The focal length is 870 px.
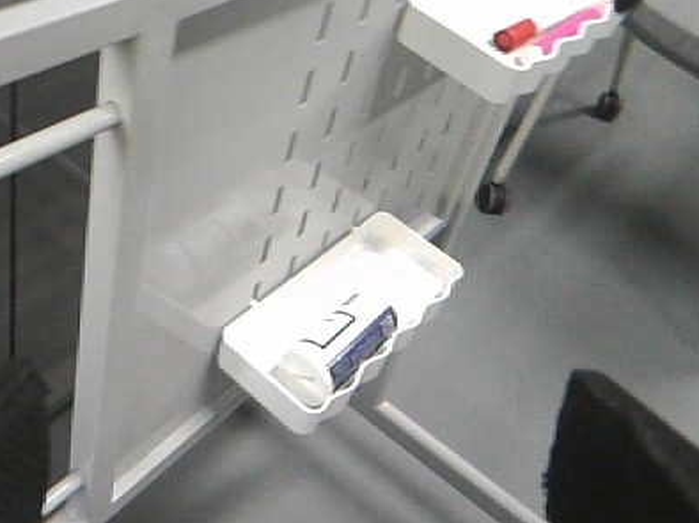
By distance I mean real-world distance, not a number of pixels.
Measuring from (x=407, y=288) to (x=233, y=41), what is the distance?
1.052ft

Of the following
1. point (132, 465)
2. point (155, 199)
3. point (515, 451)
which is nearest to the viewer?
point (155, 199)

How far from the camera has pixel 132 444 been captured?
571 mm

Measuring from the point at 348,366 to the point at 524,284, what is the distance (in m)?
0.96

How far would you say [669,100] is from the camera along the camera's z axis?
210.8 cm

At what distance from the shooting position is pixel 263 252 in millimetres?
577

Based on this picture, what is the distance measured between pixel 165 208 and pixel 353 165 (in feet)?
0.71

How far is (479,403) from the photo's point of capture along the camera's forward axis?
4.224ft

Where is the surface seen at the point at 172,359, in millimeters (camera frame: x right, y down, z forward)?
(-110, 61, 550)

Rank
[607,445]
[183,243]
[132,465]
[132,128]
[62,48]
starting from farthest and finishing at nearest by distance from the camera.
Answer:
1. [132,465]
2. [183,243]
3. [132,128]
4. [62,48]
5. [607,445]

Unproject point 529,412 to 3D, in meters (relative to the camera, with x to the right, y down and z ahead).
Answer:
(0.257, 0.214, 1.301)

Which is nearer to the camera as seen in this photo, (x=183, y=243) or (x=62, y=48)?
(x=62, y=48)

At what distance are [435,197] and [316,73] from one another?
0.37 meters

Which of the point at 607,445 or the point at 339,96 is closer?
the point at 607,445

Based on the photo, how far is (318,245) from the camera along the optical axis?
2.151 ft

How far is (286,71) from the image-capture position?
45.6 cm

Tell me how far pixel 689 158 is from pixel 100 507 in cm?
167.2

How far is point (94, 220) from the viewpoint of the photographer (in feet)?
1.29

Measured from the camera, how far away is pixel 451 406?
1.27 meters

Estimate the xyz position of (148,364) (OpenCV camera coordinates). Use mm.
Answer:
(-119, 60, 521)

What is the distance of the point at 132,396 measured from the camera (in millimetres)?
524

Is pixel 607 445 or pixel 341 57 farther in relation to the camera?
pixel 341 57
